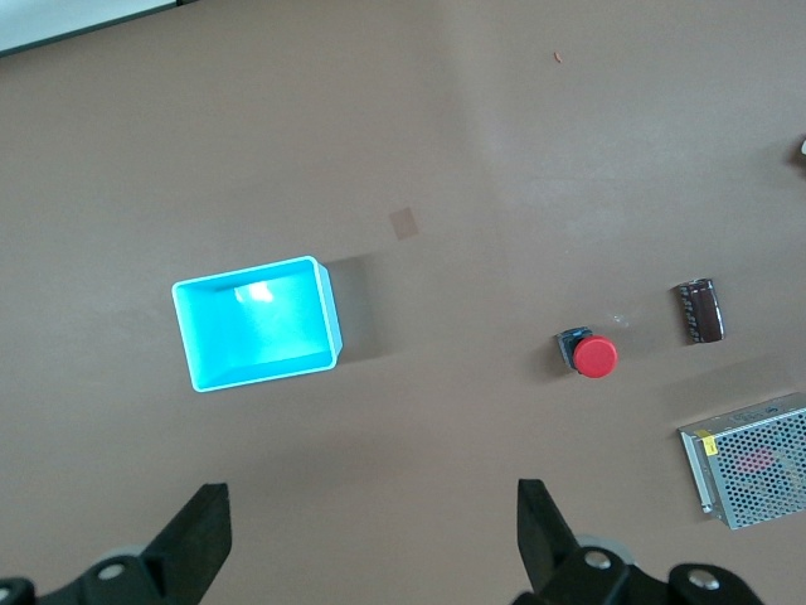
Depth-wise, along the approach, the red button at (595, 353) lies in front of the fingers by 10.7 in.
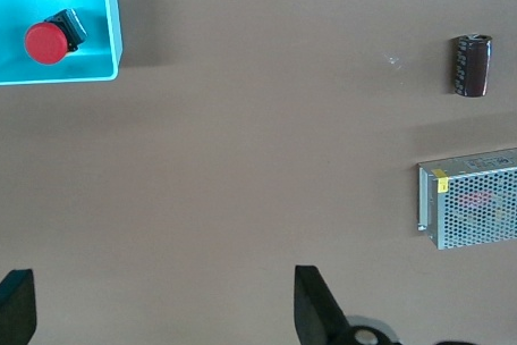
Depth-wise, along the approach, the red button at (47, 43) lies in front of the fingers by 9.3 in.
